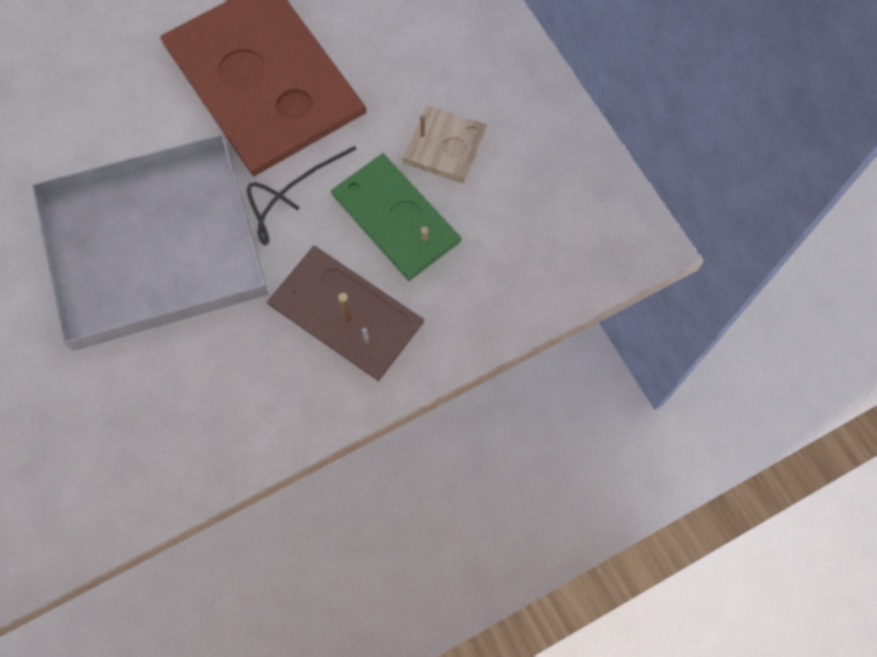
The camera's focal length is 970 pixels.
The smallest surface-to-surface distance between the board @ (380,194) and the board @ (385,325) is 2.7 cm.
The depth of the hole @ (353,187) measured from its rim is 0.6 cm.
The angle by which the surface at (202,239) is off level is 0°.
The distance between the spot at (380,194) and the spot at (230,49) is 26.1 cm.
